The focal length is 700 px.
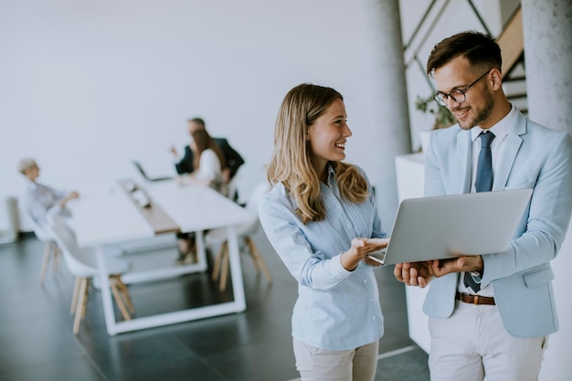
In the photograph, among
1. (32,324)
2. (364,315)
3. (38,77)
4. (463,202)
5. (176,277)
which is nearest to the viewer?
(463,202)

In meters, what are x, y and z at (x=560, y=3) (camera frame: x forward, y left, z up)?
(3.90, -1.54, 1.05)

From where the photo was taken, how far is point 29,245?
932 centimetres

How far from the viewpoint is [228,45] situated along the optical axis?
10.0 metres

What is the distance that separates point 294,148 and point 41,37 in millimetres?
8231

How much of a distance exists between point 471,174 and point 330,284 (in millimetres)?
552

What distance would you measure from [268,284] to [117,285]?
1.33 meters

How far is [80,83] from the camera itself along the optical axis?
379 inches

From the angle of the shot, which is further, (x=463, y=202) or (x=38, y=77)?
(x=38, y=77)

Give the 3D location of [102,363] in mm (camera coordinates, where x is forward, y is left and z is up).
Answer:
(4754, 1251, -1179)

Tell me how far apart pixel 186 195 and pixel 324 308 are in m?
4.67

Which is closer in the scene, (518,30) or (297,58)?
(518,30)

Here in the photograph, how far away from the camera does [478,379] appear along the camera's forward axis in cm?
216

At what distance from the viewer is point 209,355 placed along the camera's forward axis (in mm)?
4691

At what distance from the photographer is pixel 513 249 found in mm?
1925

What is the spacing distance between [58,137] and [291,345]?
6.21m

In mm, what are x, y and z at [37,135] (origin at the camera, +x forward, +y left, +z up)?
(9617, 3428, 757)

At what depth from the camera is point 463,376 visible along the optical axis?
2.15m

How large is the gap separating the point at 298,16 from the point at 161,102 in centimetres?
237

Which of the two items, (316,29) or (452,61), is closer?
(452,61)

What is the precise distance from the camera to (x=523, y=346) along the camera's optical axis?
2080 millimetres

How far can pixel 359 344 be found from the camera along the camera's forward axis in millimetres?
2266

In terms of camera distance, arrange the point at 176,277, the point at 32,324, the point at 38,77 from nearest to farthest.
the point at 32,324 < the point at 176,277 < the point at 38,77
